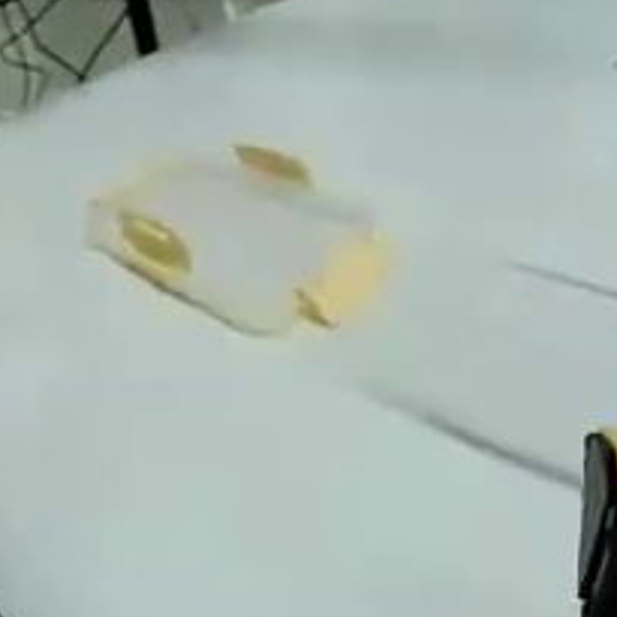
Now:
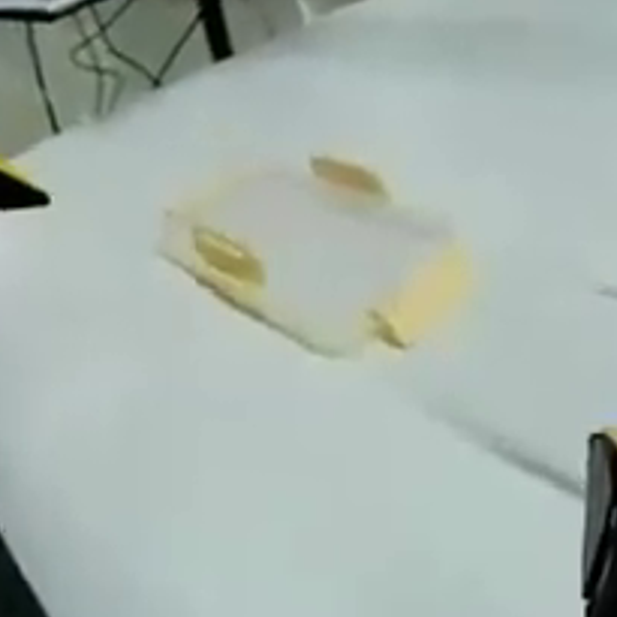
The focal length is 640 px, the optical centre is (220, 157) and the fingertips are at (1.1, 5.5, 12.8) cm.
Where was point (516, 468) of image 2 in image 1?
[451, 441]
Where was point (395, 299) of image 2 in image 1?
[321, 280]
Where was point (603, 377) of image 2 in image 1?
[530, 353]
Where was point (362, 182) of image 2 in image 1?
[286, 169]
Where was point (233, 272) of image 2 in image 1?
[160, 258]
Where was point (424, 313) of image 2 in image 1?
[349, 292]
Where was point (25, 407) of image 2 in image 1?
out of view
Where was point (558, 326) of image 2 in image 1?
[484, 305]
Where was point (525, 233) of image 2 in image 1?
[448, 217]
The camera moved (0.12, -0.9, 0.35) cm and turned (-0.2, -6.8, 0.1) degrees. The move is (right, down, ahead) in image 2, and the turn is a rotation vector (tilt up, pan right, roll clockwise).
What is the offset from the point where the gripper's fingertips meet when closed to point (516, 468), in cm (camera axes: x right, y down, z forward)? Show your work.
Same point in image 1: (451, 441)
Lens distortion: too large to triangulate
Estimated depth ≈ 20.0 cm
Right of the camera ≈ 11.0 cm
Down from the camera ≈ 11.6 cm
Offset = (right, down, depth) - fingertips = (11.0, 11.6, 20.0) - (1.1, 5.5, 12.8) = (9.9, 6.1, 7.2) cm
Between the fingers? no
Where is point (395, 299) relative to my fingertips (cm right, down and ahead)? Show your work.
Same point in image 1: (321, 280)
Lens distortion: too large to triangulate
Estimated depth ≈ 29.0 cm
Right of the camera ≈ 8.3 cm
Down from the camera ≈ 6.7 cm
Offset = (right, down, depth) - fingertips = (8.3, 6.7, 29.0) - (1.1, 5.5, 12.8) = (7.2, 1.2, 16.2) cm
Between the fingers? no
